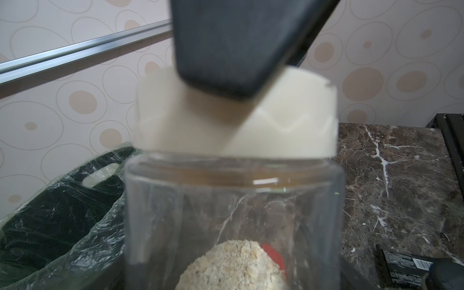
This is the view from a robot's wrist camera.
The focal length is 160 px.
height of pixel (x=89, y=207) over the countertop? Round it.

It's 0.18 m up.

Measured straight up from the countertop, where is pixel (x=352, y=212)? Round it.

Its height is 0.00 m.

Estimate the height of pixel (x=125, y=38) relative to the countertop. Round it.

Its height is 0.41 m.

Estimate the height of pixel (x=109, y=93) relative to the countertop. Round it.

Its height is 0.31 m.

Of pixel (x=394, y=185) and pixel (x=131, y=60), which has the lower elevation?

It's pixel (x=394, y=185).

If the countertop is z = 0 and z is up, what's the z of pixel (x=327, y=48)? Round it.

Its height is 0.21 m.

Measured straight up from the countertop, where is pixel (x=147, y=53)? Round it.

Its height is 0.37 m.

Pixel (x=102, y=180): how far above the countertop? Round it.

It's 0.21 m up.

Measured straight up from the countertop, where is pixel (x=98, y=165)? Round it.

It's 0.24 m up.

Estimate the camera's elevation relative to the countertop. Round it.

The camera is at 0.36 m.

